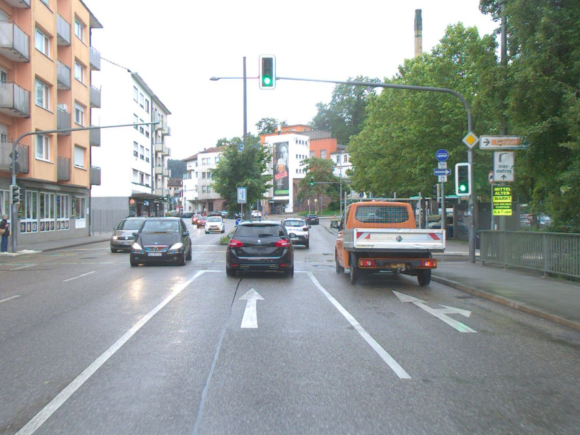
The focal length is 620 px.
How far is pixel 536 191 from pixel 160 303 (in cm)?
1432

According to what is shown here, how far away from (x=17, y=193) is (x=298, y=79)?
1661 centimetres

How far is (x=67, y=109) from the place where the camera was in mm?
41232

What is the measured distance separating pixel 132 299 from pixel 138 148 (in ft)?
200

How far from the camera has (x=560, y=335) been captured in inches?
325

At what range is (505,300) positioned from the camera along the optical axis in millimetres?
11243

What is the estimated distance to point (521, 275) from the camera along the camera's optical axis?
1510 centimetres

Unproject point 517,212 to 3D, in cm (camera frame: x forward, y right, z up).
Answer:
(4297, 1567, 32)

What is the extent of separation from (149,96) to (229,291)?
68.4 metres

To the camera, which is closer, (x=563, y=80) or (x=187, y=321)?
(x=187, y=321)

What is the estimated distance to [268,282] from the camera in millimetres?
14458

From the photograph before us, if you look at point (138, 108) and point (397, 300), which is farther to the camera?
point (138, 108)

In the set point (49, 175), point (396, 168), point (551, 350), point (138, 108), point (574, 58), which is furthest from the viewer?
point (138, 108)

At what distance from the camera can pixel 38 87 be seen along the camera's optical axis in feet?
116

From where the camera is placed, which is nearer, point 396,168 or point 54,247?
point 54,247

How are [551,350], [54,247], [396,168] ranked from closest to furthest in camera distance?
[551,350]
[54,247]
[396,168]

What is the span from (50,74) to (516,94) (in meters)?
28.7

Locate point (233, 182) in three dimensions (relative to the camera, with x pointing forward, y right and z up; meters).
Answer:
(36.89, -3.39, 1.98)

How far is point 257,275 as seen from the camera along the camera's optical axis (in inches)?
649

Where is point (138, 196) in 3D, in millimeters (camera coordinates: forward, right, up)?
(66096, -16291, 2198)

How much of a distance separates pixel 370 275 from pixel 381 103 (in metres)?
39.3

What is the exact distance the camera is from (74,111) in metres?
42.0

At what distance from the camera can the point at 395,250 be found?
517 inches
